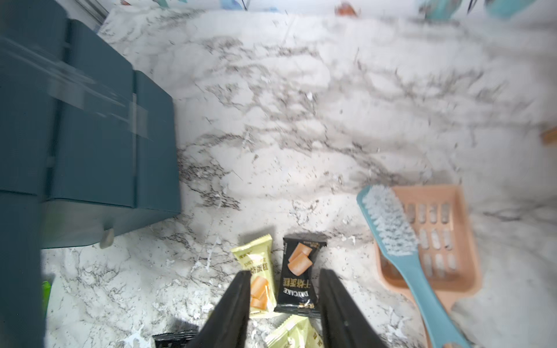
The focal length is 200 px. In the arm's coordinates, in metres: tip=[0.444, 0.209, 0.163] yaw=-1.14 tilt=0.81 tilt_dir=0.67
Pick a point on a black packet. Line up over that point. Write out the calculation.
Black packet: at (298, 270)
Going straight down, the gripper lands at: (308, 261)
Gap right in the image ~ -0.011 m
Gap up in the image ~ -0.009 m
Image right, in the arm's axes = (cos(yaw), sin(yaw)) = (cos(-1.14), sin(-1.14)) = (0.418, -0.909)
Image up, in the arm's axes = (-sin(yaw), cos(yaw)) = (0.909, 0.418)
Move = gap right * image right + gap up * image up = -0.011 * (0.418, -0.909) + (-0.009) * (0.909, 0.418) = (-0.013, 0.006) m
Target = tip + move = (0.444, 0.209) + (-0.013, 0.006) = (0.431, 0.215) m
Distance to move = sqrt((-0.013)**2 + 0.006**2) = 0.014 m
Lined up to begin with (within 0.02 m)? 0.014 < 0.02, so yes
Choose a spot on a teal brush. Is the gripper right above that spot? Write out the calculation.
Teal brush: at (388, 223)
Going straight down, the gripper lands at: (308, 261)
Gap right in the image ~ 0.082 m
Gap up in the image ~ 0.036 m
Image right, in the arm's axes = (cos(yaw), sin(yaw)) = (cos(-1.14), sin(-1.14)) = (0.418, -0.909)
Image up, in the arm's axes = (-sin(yaw), cos(yaw)) = (0.909, 0.418)
Move = gap right * image right + gap up * image up = 0.082 * (0.418, -0.909) + 0.036 * (0.909, 0.418) = (0.067, -0.059) m
Target = tip + move = (0.444, 0.209) + (0.067, -0.059) = (0.511, 0.150) m
Distance to move = sqrt(0.067**2 + (-0.059)**2) = 0.089 m
Lined up (within 0.02 m)? 0.089 >= 0.02, so no
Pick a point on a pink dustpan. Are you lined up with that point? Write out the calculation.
Pink dustpan: at (434, 235)
Going straight down, the gripper lands at: (308, 261)
Gap right in the image ~ 0.135 m
Gap up in the image ~ 0.027 m
Image right, in the arm's axes = (cos(yaw), sin(yaw)) = (cos(-1.14), sin(-1.14)) = (0.418, -0.909)
Image up, in the arm's axes = (-sin(yaw), cos(yaw)) = (0.909, 0.418)
Move = gap right * image right + gap up * image up = 0.135 * (0.418, -0.909) + 0.027 * (0.909, 0.418) = (0.081, -0.111) m
Target = tip + move = (0.444, 0.209) + (0.081, -0.111) = (0.525, 0.098) m
Distance to move = sqrt(0.081**2 + (-0.111)**2) = 0.137 m
Lined up (within 0.02 m)? 0.137 >= 0.02, so no
